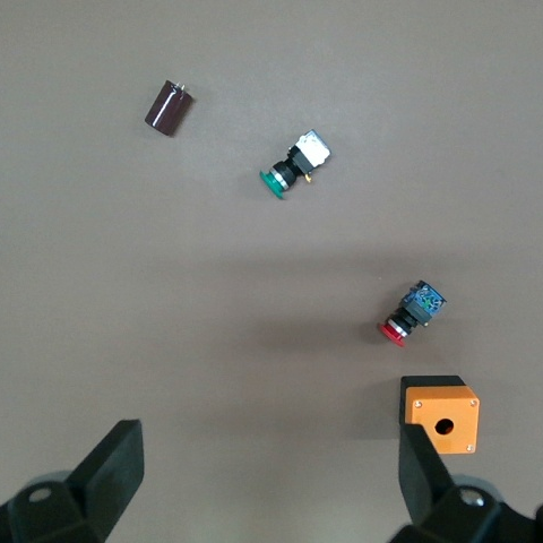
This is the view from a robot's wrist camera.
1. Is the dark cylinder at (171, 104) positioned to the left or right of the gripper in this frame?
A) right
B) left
B) left
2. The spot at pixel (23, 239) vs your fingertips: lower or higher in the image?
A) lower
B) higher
B) higher
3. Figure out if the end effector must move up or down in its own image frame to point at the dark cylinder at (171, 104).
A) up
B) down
A) up
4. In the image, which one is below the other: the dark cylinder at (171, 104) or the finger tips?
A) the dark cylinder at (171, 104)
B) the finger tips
B) the finger tips
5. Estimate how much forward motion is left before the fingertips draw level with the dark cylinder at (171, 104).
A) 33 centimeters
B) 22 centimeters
A) 33 centimeters
